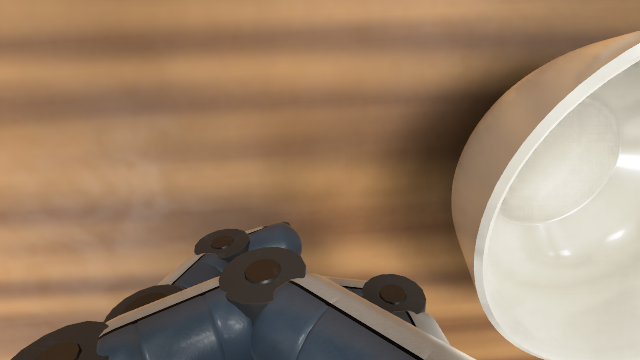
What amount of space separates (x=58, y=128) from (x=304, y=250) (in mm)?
122

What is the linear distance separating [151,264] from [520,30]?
20.0 cm

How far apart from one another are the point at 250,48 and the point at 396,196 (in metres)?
0.093

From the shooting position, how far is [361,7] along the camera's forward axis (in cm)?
12.1

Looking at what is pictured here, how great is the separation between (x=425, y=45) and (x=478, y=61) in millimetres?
24

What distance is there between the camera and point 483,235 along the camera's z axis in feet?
0.299

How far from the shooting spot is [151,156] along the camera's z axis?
0.140 meters

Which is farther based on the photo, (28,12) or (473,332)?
(473,332)

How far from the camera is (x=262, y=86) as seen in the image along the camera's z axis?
13.1 cm

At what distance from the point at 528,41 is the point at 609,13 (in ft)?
0.105

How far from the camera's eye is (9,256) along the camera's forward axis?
157 mm

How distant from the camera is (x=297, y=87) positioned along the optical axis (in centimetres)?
13.1

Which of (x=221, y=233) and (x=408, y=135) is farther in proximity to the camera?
(x=408, y=135)

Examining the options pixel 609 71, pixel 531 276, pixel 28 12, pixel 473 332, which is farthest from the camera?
pixel 473 332

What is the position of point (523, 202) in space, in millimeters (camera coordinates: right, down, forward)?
(96, 11, 150)

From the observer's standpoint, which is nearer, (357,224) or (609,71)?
(609,71)

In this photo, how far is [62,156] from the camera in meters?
0.139

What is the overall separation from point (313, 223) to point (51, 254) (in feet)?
0.433

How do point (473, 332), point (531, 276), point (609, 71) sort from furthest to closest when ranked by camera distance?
1. point (473, 332)
2. point (531, 276)
3. point (609, 71)

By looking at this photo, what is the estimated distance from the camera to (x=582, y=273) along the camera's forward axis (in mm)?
144

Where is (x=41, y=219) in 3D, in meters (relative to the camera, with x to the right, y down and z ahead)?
(-0.132, 0.019, 0.150)

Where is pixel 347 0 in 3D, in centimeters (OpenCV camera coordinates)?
(1.0, -6.8, 12.0)

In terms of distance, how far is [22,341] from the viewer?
18.0cm
